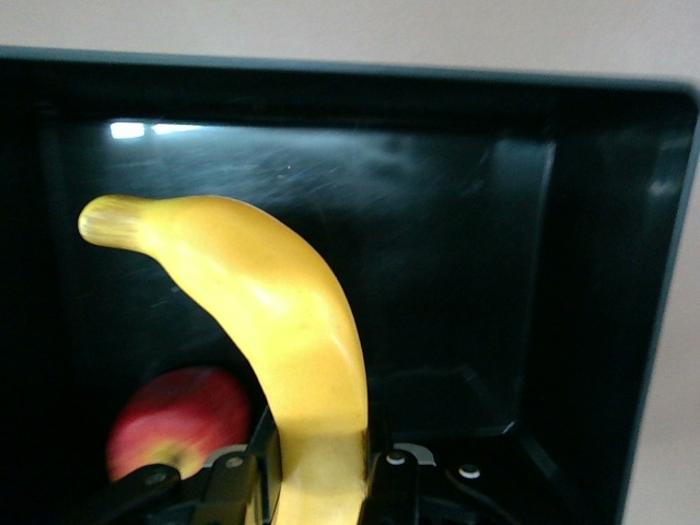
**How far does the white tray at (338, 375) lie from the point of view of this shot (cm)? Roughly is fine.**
I can't spot any white tray.

**Do you have the banana in sight? (yes/no)**
Yes

**Locate a red apple with one point.**
(176, 421)

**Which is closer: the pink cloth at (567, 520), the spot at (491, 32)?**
I don't see any pink cloth in this image.

**Can the camera see the box floor right now? (yes/no)**
Yes

